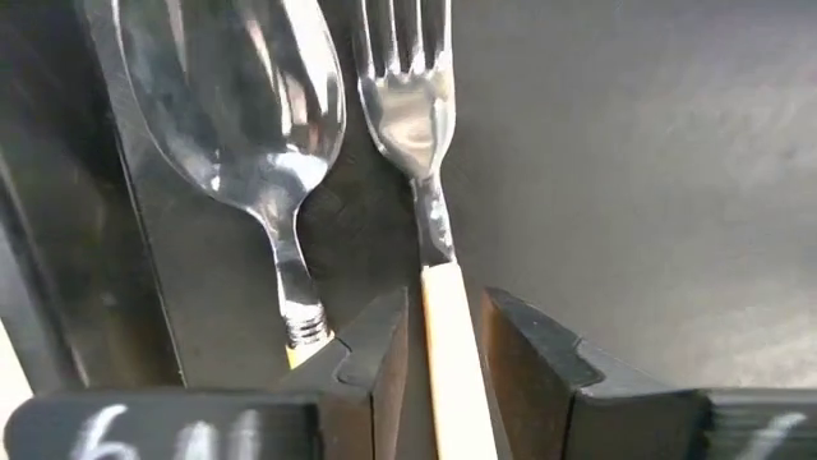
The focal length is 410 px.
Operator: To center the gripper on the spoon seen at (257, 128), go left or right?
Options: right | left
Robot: left
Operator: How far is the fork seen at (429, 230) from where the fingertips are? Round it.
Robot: 2 cm
